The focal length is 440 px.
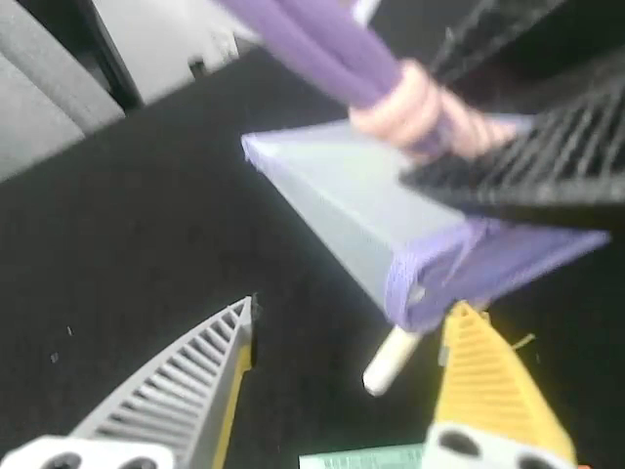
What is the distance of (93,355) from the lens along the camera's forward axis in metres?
0.276

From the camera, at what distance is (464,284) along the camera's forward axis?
142 millimetres

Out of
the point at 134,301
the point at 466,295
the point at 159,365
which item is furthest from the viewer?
the point at 134,301

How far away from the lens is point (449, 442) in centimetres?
7.6

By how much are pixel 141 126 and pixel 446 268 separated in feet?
1.352

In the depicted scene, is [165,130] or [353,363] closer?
[353,363]

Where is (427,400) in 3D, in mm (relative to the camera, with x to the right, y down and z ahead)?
(59, 81, 210)

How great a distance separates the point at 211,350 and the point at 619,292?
216 mm

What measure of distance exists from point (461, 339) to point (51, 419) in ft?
0.805

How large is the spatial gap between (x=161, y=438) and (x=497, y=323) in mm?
194

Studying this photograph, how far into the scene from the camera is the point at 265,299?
0.274m

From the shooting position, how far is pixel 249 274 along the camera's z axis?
290mm

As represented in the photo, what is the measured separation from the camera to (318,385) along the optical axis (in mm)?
228

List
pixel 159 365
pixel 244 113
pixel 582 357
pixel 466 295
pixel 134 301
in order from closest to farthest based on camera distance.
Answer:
pixel 159 365 → pixel 466 295 → pixel 582 357 → pixel 134 301 → pixel 244 113

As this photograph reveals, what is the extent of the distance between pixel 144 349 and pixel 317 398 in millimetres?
114

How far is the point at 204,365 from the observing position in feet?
0.324

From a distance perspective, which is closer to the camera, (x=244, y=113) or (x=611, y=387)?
(x=611, y=387)

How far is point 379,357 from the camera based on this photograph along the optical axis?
0.225 metres

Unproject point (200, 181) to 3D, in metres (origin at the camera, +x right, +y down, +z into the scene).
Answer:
(-0.086, -0.040, 0.375)

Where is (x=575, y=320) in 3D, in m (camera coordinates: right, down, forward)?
(0.134, 0.045, 0.219)

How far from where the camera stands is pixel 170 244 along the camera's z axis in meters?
0.329

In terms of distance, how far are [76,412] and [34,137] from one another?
0.385 meters

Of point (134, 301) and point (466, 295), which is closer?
point (466, 295)
